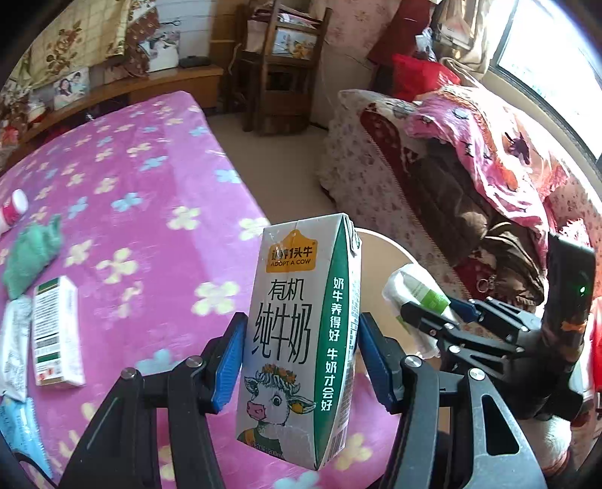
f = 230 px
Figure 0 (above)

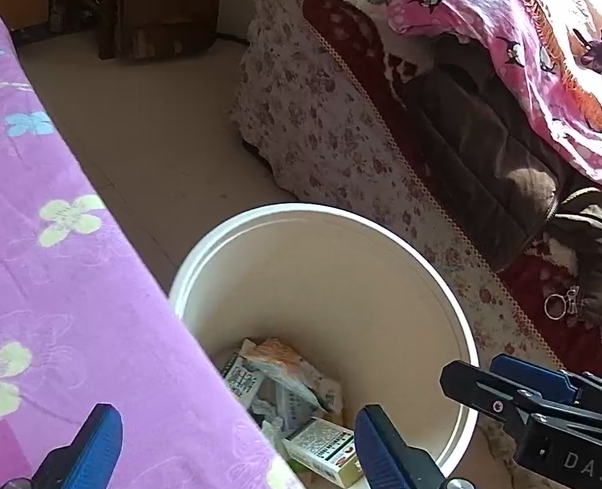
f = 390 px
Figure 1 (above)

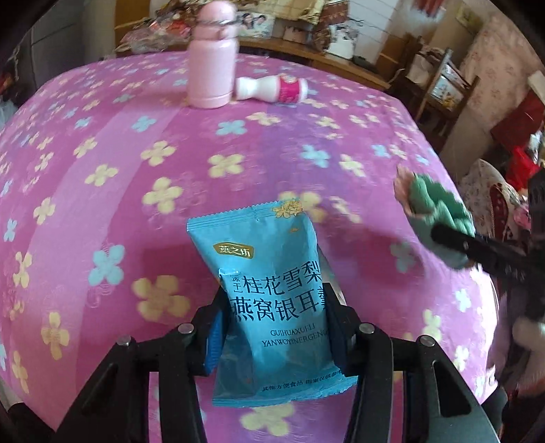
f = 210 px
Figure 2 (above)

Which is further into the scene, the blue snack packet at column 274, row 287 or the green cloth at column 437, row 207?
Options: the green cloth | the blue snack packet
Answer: the green cloth
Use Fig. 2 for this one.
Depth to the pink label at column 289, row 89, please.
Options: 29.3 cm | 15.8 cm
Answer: 29.3 cm
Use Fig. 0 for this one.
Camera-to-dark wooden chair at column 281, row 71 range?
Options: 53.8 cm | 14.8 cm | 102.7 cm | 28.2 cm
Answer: 102.7 cm
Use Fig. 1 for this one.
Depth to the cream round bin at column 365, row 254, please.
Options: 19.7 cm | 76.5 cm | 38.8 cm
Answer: 38.8 cm
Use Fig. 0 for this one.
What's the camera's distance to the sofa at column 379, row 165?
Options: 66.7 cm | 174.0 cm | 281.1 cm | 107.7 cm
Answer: 66.7 cm
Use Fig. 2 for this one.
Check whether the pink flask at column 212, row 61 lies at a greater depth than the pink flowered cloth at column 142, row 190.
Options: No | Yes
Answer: Yes
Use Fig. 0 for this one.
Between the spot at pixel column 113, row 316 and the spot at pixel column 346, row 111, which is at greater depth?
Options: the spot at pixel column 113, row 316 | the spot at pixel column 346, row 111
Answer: the spot at pixel column 346, row 111
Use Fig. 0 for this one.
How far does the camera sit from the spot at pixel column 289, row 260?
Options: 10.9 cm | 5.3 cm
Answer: 10.9 cm
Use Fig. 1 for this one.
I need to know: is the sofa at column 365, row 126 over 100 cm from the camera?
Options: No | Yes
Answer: No
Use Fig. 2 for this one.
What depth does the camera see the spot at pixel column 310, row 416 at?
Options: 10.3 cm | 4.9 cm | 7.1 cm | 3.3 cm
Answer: 10.3 cm
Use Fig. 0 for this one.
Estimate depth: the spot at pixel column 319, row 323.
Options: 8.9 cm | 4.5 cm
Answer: 8.9 cm
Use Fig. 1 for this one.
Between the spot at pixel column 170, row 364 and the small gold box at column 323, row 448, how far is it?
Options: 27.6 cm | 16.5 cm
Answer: 27.6 cm
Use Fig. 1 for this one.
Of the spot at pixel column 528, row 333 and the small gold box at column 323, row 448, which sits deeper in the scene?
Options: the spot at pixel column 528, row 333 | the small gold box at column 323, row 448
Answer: the spot at pixel column 528, row 333
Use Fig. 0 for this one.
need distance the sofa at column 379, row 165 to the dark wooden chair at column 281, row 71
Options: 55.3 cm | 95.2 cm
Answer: 95.2 cm
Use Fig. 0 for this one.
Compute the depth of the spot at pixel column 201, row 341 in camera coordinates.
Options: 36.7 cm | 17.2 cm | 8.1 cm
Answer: 17.2 cm
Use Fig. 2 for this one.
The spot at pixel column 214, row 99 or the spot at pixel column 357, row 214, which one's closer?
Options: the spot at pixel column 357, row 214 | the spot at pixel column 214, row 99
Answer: the spot at pixel column 357, row 214
